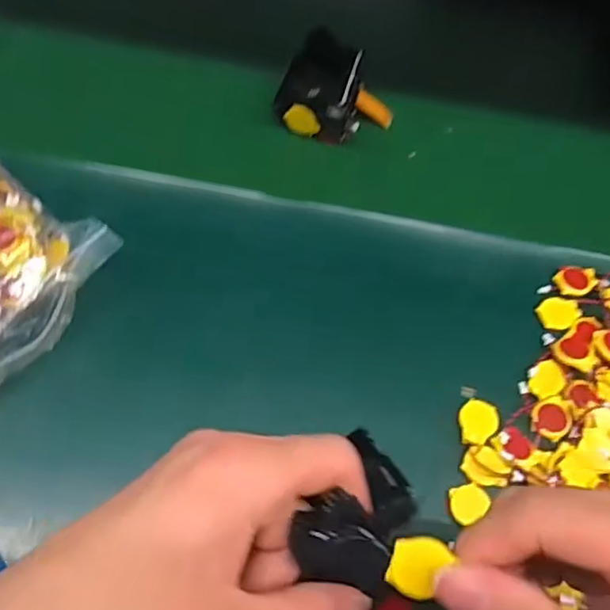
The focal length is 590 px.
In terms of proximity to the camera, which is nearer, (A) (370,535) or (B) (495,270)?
(A) (370,535)

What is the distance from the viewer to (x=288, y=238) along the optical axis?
1.146 feet

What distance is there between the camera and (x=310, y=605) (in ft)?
0.632

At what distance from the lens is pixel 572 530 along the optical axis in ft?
0.572

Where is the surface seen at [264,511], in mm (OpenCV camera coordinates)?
(-12, 64, 181)

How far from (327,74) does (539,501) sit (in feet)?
1.043

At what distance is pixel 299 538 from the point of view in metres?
0.207

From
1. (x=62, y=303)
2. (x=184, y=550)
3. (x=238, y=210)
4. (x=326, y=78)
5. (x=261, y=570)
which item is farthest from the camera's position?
(x=326, y=78)

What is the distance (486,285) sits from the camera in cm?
35.7

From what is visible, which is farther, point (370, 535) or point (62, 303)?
point (62, 303)

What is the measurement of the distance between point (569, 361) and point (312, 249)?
0.158 m

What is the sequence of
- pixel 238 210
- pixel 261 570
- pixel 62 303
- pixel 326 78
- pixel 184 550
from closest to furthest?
pixel 184 550
pixel 261 570
pixel 62 303
pixel 238 210
pixel 326 78

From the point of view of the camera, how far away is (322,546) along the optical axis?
20.8 cm

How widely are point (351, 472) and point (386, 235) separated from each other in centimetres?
18.4

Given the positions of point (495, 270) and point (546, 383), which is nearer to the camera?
point (546, 383)

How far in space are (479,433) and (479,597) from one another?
13.3 cm

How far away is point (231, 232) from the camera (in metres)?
0.339

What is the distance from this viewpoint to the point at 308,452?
0.192 meters

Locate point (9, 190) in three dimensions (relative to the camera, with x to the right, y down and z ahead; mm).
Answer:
(-162, -63, 322)

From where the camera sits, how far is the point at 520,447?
0.992ft

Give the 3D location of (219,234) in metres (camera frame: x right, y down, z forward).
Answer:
(-0.049, -0.041, 0.337)
